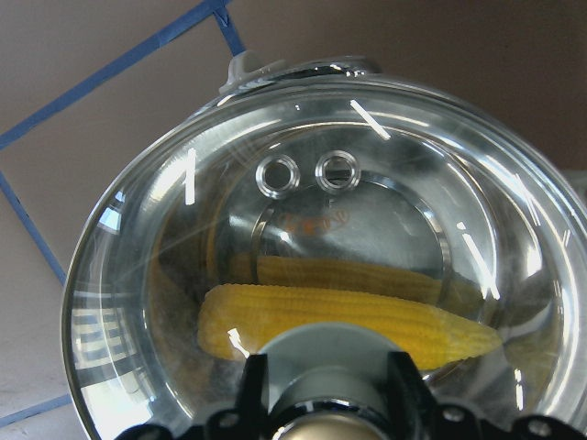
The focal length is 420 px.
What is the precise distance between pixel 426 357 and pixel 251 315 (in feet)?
0.347

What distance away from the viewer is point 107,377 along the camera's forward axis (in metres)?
0.218

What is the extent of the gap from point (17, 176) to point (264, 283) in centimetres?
24.4

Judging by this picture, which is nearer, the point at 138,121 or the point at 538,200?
the point at 538,200

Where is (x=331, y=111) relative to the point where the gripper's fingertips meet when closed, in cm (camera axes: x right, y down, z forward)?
(0.4, -10.7, 2.9)

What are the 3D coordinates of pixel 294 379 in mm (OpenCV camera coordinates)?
(-1, 56, 145)

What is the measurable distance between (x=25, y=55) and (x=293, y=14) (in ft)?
0.706

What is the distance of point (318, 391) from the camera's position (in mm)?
135

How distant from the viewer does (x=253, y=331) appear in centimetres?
25.9

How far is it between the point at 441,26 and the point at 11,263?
411mm

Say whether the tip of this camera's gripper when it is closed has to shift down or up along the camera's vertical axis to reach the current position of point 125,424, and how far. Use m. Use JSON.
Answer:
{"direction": "down", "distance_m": 0.048}

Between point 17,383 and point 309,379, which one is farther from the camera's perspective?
point 17,383

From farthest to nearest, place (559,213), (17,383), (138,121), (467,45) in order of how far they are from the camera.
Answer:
(17,383) > (138,121) > (467,45) > (559,213)

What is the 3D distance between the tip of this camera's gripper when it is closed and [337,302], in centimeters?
9.2

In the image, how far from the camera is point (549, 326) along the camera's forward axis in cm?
20.3

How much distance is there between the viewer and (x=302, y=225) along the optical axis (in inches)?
11.15

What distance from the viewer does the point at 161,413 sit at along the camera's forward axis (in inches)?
9.16

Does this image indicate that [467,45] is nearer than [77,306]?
No

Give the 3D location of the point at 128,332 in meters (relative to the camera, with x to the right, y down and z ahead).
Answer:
(-0.089, 0.061, 0.223)

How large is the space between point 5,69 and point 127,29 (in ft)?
0.376

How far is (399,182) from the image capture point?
0.247 metres

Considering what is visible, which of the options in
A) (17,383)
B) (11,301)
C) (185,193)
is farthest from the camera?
(17,383)

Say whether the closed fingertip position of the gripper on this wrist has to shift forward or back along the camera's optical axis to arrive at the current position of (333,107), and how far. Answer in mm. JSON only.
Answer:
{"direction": "forward", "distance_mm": 26}

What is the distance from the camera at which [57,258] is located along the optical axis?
0.379m

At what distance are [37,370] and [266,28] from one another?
394 millimetres

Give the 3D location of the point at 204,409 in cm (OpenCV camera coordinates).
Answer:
(-2.5, 5.0, 11.1)

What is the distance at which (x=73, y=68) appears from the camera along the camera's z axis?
12.82 inches
